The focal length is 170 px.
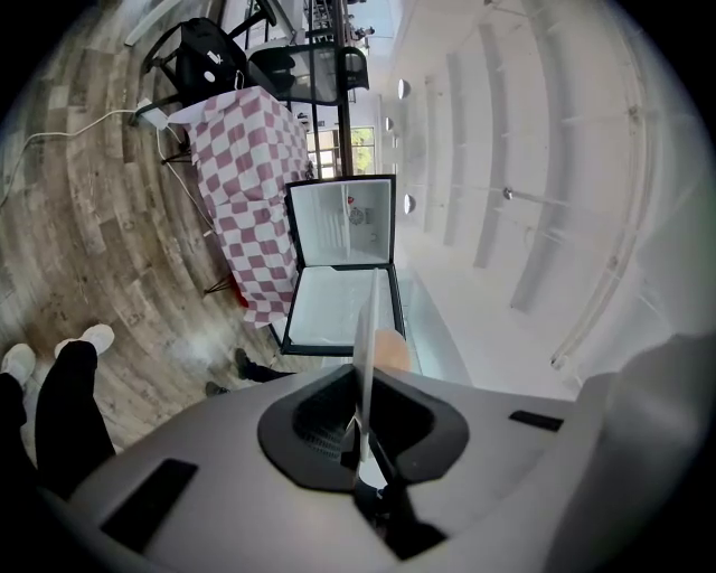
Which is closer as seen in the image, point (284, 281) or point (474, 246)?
point (284, 281)

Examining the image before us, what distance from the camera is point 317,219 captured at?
2.954ft

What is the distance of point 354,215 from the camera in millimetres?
879

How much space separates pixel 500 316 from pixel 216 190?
11.459ft

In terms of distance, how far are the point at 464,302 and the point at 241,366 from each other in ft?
10.672

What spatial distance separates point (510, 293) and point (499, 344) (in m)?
1.044

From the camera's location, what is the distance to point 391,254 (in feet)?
2.596

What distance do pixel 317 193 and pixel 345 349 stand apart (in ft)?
2.564

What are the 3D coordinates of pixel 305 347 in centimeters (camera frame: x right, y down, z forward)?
(-18.6, 22.9, 57.1)

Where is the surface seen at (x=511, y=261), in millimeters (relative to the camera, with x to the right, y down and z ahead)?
(2628, -391, 2268)

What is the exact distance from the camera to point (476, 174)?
257.3 centimetres

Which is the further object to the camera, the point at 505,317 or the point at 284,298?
the point at 505,317

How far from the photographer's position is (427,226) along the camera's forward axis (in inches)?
153.83

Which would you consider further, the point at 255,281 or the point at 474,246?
the point at 474,246

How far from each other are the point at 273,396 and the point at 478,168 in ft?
13.429

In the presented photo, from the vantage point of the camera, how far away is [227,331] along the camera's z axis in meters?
1.122

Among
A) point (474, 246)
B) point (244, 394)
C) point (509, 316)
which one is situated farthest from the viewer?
point (474, 246)

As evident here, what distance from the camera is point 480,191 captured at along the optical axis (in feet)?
8.556

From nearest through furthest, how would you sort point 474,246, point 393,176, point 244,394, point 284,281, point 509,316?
point 244,394 < point 393,176 < point 284,281 < point 509,316 < point 474,246

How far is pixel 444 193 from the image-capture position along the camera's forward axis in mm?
3387

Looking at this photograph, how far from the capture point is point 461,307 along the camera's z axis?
101.57 inches

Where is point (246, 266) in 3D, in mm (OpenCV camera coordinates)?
(-532, -83, 721)

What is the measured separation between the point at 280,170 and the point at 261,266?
1.447 ft
